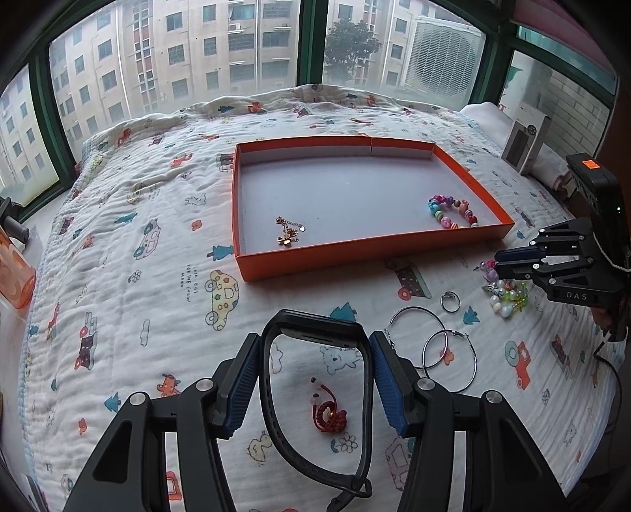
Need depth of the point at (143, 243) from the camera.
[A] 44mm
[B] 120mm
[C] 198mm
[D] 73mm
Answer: C
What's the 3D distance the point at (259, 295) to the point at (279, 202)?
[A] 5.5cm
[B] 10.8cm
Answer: B
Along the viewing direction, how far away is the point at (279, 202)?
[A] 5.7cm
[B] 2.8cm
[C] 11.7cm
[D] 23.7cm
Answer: D
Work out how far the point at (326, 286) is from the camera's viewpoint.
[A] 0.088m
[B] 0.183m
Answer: B
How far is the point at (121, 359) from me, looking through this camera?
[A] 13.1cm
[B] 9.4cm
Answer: A
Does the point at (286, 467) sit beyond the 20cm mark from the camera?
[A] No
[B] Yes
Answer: A
